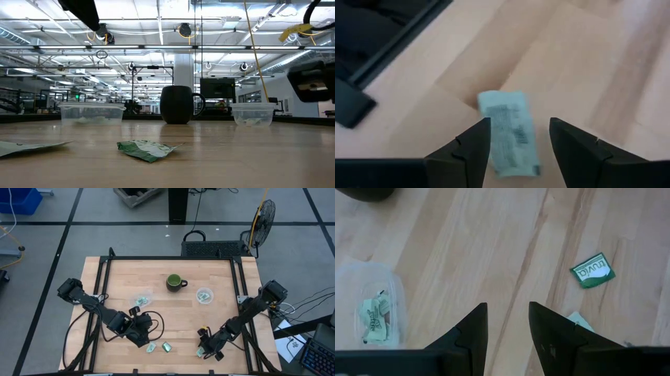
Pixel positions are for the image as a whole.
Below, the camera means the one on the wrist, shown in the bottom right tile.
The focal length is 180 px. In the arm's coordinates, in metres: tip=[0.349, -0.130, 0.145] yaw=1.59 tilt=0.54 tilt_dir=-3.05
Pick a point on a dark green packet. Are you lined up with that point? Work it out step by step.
Dark green packet: pixel (593, 271)
Going straight down, the gripper lands at: (502, 310)
Offset right in the image ≈ 0.126 m
Offset up in the image ≈ 0.052 m
Image right, in the arm's axes = (cos(yaw), sin(yaw)) = (cos(1.59), sin(1.59)) = (-0.019, 1.000)
Image up, in the arm's axes = (-sin(yaw), cos(yaw)) = (-1.000, -0.019)
Move = offset right × image right + offset up × image up = 0.126 × (-0.019, 1.000) + 0.052 × (-1.000, -0.019) = (-0.054, 0.125) m
New position = tip + move = (0.349, -0.130) + (-0.054, 0.125) = (0.295, -0.005) m
Distance to move = √((-0.054)² + 0.125²) = 0.136 m
Lined up (within 0.02 m)? 0.136 ≥ 0.02, so no
